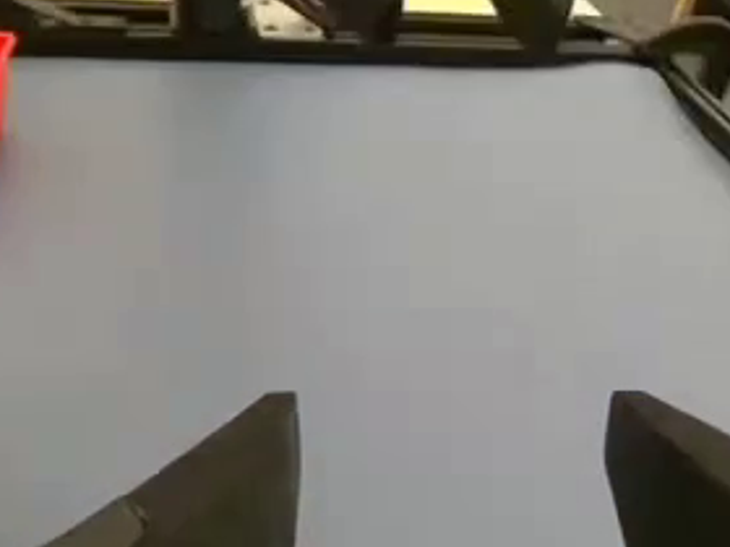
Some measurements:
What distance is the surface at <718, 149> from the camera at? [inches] 24.3 in
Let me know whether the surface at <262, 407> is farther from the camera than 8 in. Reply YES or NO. NO
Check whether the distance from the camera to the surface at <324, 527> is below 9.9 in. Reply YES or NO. NO
